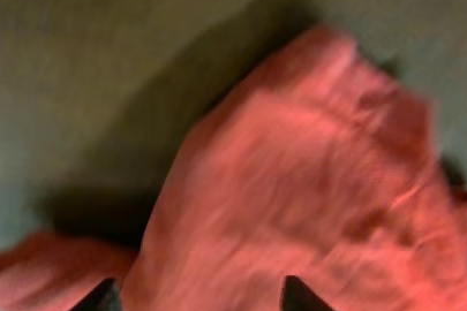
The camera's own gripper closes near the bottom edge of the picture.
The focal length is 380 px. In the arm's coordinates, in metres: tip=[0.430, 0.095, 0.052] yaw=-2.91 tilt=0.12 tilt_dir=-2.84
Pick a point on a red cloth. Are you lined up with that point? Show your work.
Red cloth: pixel (307, 194)
Spot straight below the gripper: (188, 221)
Error right in the picture ≈ 0.042 m
Error up in the picture ≈ 0.007 m
Picture right, in the arm's axes = (cos(yaw), sin(yaw)) = (cos(-2.91), sin(-2.91)) = (-0.973, -0.230)
Picture up, in the arm's axes = (-sin(yaw), cos(yaw)) = (0.230, -0.973)
Move = error right · picture right + error up · picture up = 0.042 · (-0.973, -0.230) + 0.007 · (0.230, -0.973) = (-0.039, -0.016) m
Goal = tip + move = (0.430, 0.095) + (-0.039, -0.016) = (0.391, 0.079) m
Distance to move = √((-0.039)² + (-0.016)²) = 0.042 m
Lined up (within 0.02 m)? 0.042 ≥ 0.02, so no
